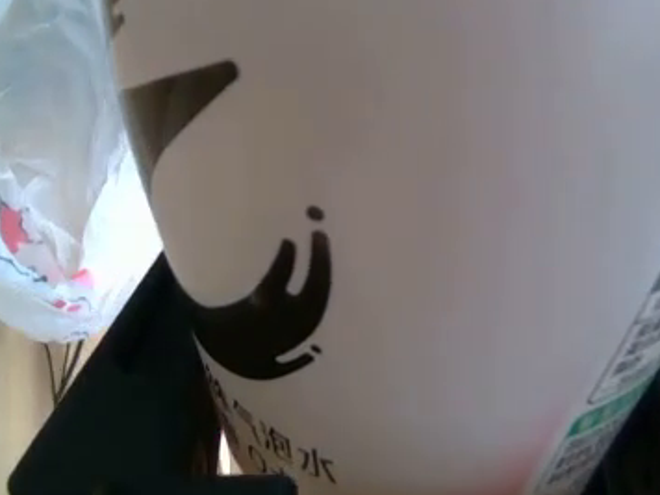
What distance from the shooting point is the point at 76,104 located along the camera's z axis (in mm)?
547

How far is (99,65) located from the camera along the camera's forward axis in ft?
1.738

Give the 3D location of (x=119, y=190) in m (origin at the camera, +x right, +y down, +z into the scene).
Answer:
(-0.198, -0.055, 0.579)

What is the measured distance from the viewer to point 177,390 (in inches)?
3.14

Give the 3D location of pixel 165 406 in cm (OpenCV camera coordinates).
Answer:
(-2.0, 2.0, 7.8)

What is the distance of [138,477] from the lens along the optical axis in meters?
0.069

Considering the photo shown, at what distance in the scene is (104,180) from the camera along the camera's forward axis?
0.576 m

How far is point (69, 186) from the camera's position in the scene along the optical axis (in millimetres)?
573

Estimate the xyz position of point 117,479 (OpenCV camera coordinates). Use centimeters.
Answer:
(-2.3, 2.5, 6.9)

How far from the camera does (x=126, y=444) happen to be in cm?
7.3

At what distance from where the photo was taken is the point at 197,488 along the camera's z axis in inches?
2.64

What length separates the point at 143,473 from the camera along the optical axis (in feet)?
0.229
